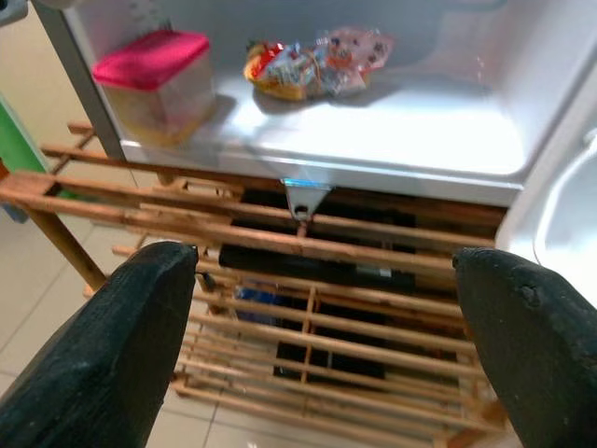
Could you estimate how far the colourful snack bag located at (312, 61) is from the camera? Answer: roughly 351 millimeters
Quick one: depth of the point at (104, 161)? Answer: roughly 390 millimeters
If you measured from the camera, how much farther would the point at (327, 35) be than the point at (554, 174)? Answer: roughly 189 millimeters
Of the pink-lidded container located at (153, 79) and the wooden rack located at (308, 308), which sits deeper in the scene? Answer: the wooden rack
